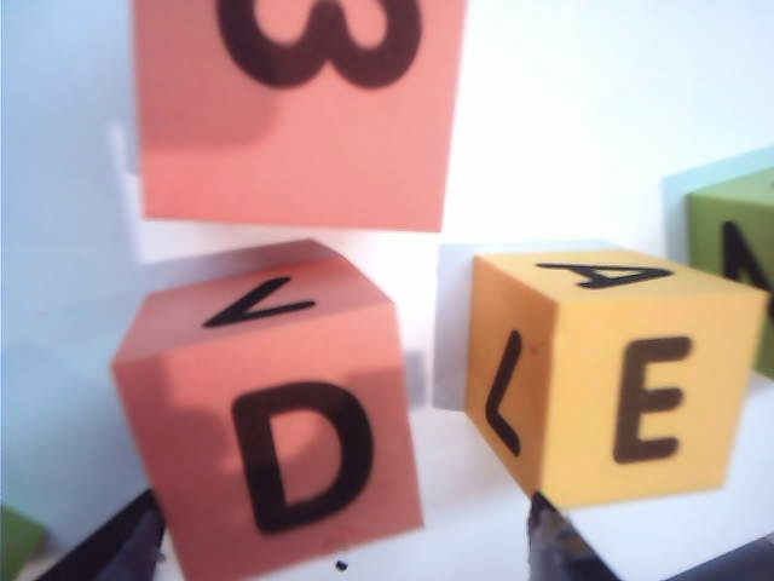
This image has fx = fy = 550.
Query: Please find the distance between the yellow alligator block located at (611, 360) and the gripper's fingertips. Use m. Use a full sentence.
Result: Right now, the yellow alligator block located at (611, 360) is 0.063 m from the gripper tips.
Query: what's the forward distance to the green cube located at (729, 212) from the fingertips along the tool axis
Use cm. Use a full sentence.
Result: For the fingertips to be even with the green cube located at (729, 212), the arm must advance 7.9 cm.
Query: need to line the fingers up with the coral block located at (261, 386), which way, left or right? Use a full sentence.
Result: To reach the coral block located at (261, 386), the hand has to go left.
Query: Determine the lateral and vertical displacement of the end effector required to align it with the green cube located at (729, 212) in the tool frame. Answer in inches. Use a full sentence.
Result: To center the green cube located at (729, 212) on the tool axis, the gripper moves 3.9 in to the right and 1.0 in up.
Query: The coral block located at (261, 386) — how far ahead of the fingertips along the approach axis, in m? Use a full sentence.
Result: The forward distance from the fingertips along the gripper's pointing direction to the coral block located at (261, 386) is 0.015 m.
